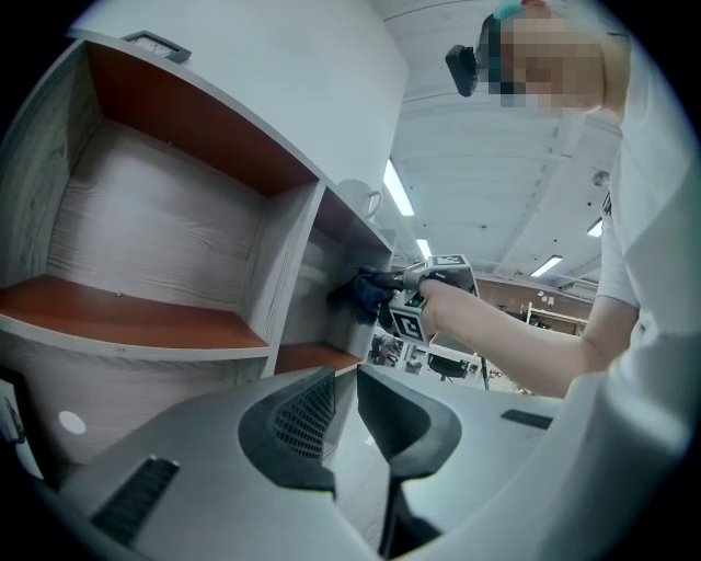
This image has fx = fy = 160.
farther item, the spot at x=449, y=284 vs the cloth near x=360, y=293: the cloth near x=360, y=293
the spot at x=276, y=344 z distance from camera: 17cm
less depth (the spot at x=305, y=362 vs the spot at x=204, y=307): the spot at x=204, y=307
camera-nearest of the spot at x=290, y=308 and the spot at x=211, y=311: the spot at x=211, y=311
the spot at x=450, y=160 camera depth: 147cm
